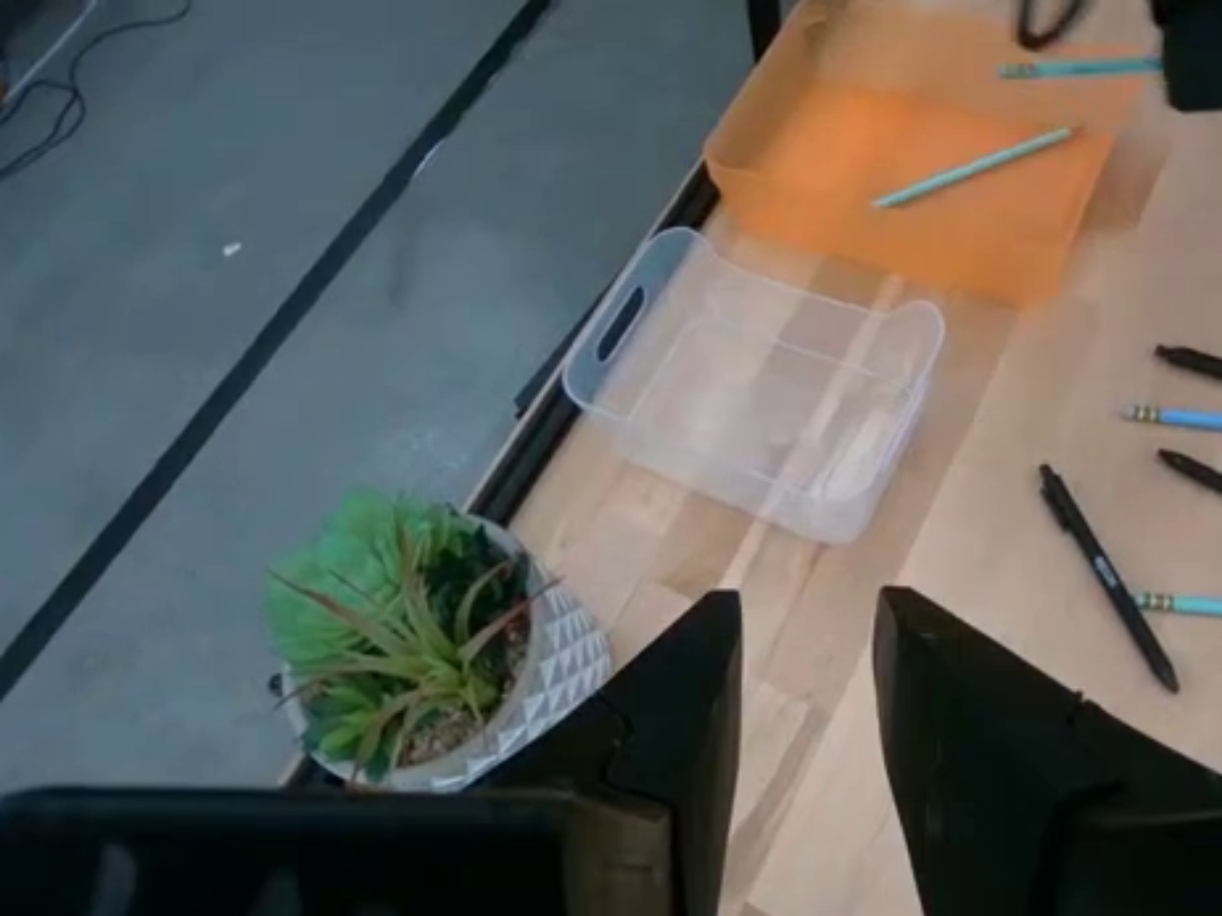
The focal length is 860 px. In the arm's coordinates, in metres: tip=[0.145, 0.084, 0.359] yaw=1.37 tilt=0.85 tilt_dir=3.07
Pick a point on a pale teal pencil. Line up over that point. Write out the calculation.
Pale teal pencil: pixel (1157, 603)
Spot straight below the gripper: (859, 865)
Error right in the picture: about 0.173 m
Error up in the picture: about 0.129 m
Picture right, in the arm's axes = (cos(yaw), sin(yaw)) = (cos(1.37), sin(1.37)) = (0.199, 0.980)
Picture up, in the arm's axes = (-sin(yaw), cos(yaw)) = (-0.980, 0.199)
Move = error right * picture right + error up * picture up = 0.173 * (0.199, 0.980) + 0.129 * (-0.980, 0.199) = (-0.092, 0.195) m
Goal = tip + move = (0.145, 0.084) + (-0.092, 0.195) = (0.053, 0.279) m
Length of the move = sqrt((-0.092)^2 + 0.195^2) = 0.216 m
Lined up before the move (within 0.02 m)? 0.216 >= 0.02, so no
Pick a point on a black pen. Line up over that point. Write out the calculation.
Black pen: pixel (1057, 497)
Spot straight below the gripper: (859, 865)
Error right in the picture: about 0.130 m
Error up in the picture: about 0.195 m
Picture right, in the arm's axes = (cos(yaw), sin(yaw)) = (cos(1.37), sin(1.37)) = (0.199, 0.980)
Picture up, in the arm's axes = (-sin(yaw), cos(yaw)) = (-0.980, 0.199)
Move = error right * picture right + error up * picture up = 0.130 * (0.199, 0.980) + 0.195 * (-0.980, 0.199) = (-0.165, 0.166) m
Goal = tip + move = (0.145, 0.084) + (-0.165, 0.166) = (-0.020, 0.250) m
Length of the move = sqrt((-0.165)^2 + 0.166^2) = 0.234 m
Lined up before the move (within 0.02 m)? 0.234 >= 0.02, so no
